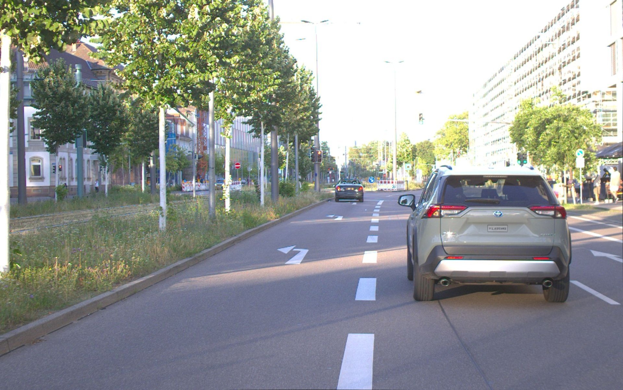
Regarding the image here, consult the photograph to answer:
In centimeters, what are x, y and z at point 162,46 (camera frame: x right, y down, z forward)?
(-303, -296, 2295)

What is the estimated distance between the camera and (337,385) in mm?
8051

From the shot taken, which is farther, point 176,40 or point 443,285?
point 176,40

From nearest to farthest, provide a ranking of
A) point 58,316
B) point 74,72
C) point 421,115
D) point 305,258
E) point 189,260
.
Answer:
point 58,316, point 189,260, point 305,258, point 74,72, point 421,115

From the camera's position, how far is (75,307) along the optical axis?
11755 millimetres

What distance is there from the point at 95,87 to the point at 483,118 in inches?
1294

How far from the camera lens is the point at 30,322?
10.6 meters

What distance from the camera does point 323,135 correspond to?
63485mm

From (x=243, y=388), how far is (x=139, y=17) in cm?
1536

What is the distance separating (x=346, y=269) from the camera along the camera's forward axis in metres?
18.1

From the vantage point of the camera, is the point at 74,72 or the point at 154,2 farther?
the point at 74,72

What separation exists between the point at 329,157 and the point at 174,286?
63.9 m

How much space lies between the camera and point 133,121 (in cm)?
6400

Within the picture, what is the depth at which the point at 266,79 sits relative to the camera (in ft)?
109

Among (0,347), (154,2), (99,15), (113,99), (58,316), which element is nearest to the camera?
(0,347)

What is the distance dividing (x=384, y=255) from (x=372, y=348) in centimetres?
1094

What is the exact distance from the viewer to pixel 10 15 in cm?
1314

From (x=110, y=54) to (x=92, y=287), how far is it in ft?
34.1

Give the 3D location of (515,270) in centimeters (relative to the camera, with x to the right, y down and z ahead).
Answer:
(222, 85, 1199)

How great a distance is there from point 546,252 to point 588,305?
157cm

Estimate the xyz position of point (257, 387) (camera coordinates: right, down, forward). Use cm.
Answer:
(-38, 141, 803)

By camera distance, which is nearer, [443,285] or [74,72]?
[443,285]

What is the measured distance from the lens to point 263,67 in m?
32.9
